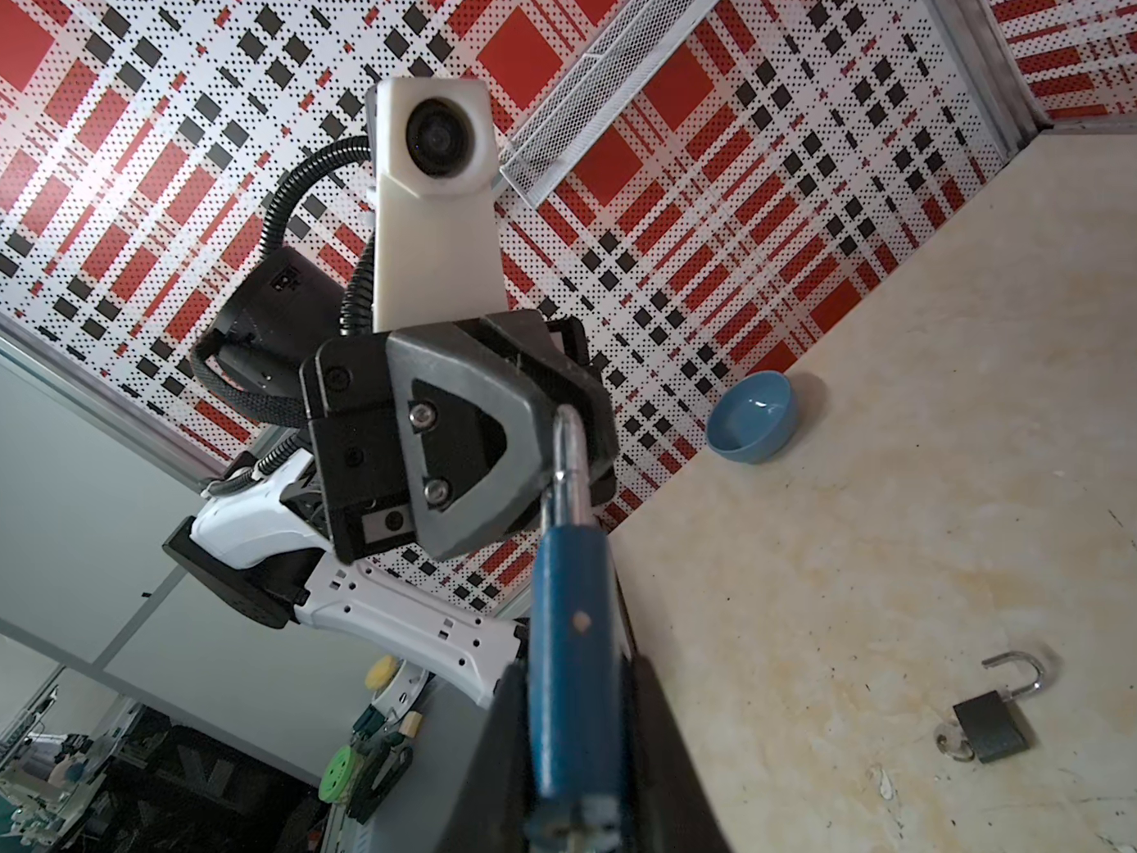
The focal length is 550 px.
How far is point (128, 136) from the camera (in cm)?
59.5
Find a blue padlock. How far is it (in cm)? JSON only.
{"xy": [574, 651], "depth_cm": 7.5}
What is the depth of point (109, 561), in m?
0.78
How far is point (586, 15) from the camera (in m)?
0.61
